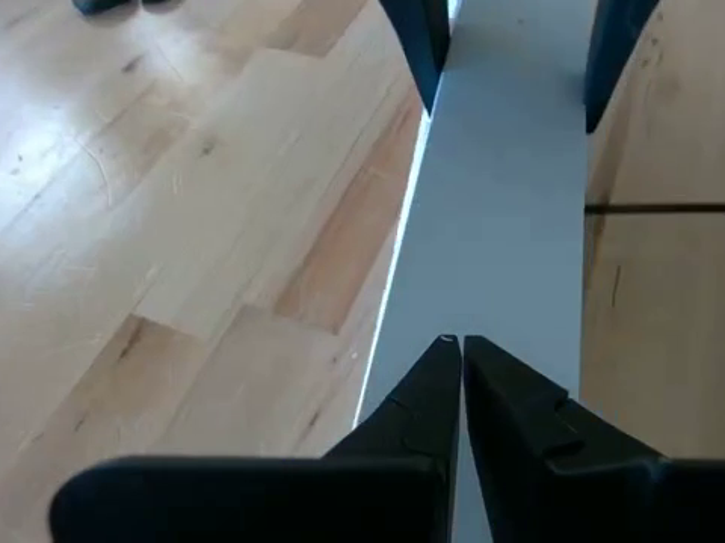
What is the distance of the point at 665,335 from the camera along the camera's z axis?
0.586 feet

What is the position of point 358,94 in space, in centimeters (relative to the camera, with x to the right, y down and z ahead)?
(-0.2, -10.1, 28.1)

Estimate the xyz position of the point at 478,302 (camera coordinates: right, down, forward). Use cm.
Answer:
(2.9, 0.8, 12.1)

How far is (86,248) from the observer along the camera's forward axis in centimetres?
24.5

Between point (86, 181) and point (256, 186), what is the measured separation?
0.092 m

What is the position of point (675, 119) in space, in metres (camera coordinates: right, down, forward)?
(0.163, -0.079, 0.238)

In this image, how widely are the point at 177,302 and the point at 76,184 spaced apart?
10.3cm

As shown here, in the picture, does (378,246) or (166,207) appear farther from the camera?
(166,207)

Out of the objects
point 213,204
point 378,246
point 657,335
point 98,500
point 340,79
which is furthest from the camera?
point 340,79

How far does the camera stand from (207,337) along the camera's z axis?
20.8cm

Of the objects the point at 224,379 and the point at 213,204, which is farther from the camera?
the point at 213,204

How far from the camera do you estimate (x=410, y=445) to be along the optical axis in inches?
2.35

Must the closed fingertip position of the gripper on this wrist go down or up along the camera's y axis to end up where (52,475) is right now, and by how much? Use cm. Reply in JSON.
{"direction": "down", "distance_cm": 5.4}

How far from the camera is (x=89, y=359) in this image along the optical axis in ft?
0.692

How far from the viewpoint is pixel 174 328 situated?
0.699 ft

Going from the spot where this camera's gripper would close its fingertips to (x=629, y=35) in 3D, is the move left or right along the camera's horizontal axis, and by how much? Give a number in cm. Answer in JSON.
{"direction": "right", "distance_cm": 5.6}

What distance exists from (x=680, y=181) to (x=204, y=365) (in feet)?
0.748

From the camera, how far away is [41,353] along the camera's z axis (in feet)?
0.707

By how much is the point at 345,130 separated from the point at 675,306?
181mm

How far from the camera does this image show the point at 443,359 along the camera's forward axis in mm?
89

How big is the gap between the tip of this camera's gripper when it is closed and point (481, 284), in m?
0.025

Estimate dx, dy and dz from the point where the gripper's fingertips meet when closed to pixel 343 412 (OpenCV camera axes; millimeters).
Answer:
(-28, 32, 75)

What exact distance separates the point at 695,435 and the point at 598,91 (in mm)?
122

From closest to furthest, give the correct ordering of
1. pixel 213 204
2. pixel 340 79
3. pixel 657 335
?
pixel 657 335, pixel 213 204, pixel 340 79

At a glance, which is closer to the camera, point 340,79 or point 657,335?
point 657,335

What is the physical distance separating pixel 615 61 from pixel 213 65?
9.79 inches

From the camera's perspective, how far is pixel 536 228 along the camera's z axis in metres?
0.131
